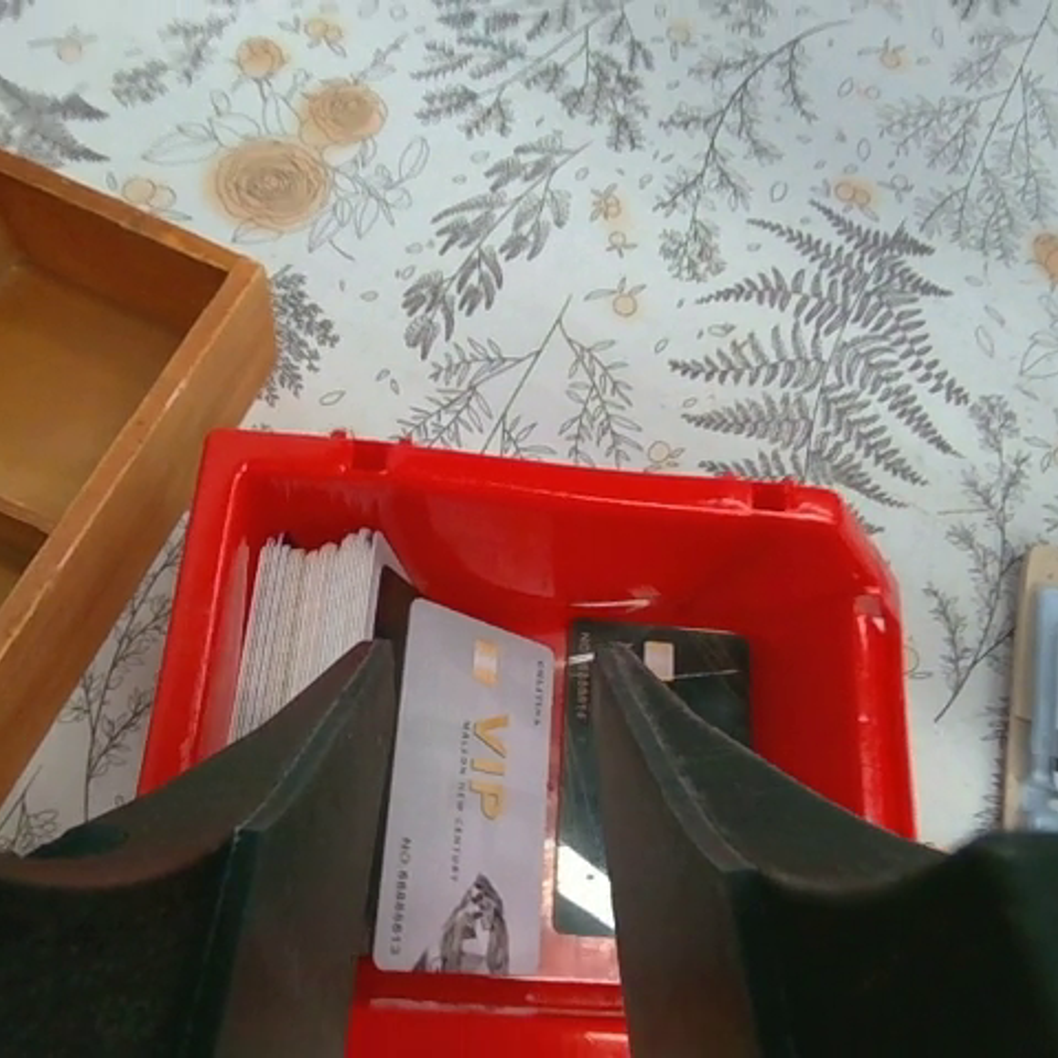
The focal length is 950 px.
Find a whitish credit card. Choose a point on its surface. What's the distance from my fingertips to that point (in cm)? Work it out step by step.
Where the fingertips would meet: at (493, 658), depth ≈ 14.9 cm
Whitish credit card: at (466, 805), depth ≈ 23.4 cm
Forward = object depth − fingertip depth = 23.4 − 14.9 = 8.5 cm
Right of the fingertips ≈ -0.8 cm
Down from the fingertips ≈ 4.7 cm
Distance = √(forward² + right² + down²) = √(8.5² + (-0.8)² + 4.7²) = 9.7 cm
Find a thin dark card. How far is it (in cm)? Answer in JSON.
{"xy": [699, 660], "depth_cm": 27.4}
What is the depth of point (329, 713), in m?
0.107
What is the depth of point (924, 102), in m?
0.380
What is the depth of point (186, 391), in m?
0.239
